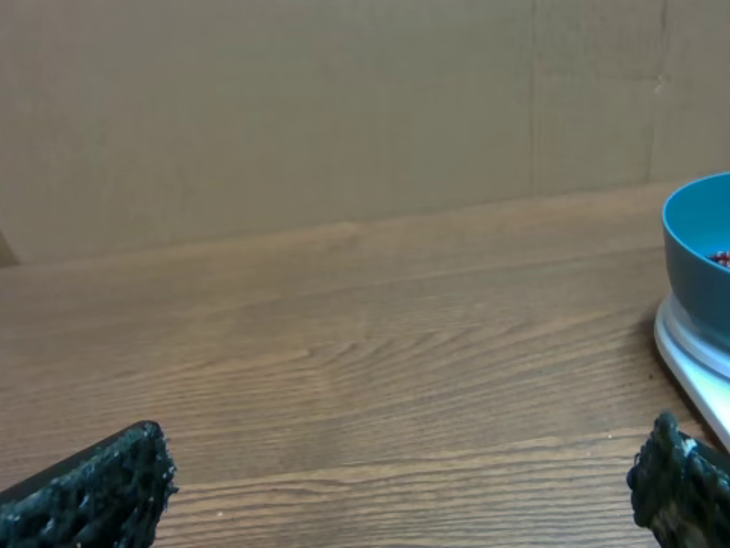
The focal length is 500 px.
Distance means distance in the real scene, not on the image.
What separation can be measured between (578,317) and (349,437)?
0.666 ft

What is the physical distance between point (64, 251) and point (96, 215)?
0.073 m

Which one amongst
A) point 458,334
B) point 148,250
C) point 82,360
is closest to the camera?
point 458,334

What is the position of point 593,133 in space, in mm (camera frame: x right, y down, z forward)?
(271, -167, 560)

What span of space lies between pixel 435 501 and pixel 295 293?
0.883ft

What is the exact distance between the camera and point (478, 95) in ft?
1.797

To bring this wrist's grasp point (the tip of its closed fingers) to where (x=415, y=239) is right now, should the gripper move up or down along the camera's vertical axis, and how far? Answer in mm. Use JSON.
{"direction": "up", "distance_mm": 72}

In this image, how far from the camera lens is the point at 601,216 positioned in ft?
1.710

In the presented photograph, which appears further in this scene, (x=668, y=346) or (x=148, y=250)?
(x=148, y=250)

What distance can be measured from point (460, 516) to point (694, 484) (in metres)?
0.203

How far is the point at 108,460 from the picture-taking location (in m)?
0.082

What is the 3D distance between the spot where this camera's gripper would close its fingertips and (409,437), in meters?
0.225

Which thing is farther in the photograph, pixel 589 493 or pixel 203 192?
pixel 203 192

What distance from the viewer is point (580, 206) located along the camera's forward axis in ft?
1.815

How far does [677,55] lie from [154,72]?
1.887ft

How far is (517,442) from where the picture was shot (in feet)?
0.947

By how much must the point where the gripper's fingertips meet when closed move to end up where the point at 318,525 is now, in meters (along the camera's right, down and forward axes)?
(-0.033, 0.102, 0.173)

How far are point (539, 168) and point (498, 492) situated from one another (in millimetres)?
429

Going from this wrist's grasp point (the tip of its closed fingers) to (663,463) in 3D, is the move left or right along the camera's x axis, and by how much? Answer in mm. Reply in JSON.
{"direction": "right", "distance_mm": 47}

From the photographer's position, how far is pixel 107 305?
535mm

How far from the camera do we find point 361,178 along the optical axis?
599 mm

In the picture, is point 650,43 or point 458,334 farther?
point 650,43

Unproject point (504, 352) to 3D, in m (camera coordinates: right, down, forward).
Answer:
(0.104, 0.058, 0.360)

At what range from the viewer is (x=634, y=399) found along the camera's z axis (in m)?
0.298

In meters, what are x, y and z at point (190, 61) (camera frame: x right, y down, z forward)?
(-0.184, -0.227, 0.546)

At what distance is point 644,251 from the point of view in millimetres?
445

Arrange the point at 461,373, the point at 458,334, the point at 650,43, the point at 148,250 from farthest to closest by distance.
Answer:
the point at 148,250 > the point at 650,43 > the point at 458,334 > the point at 461,373
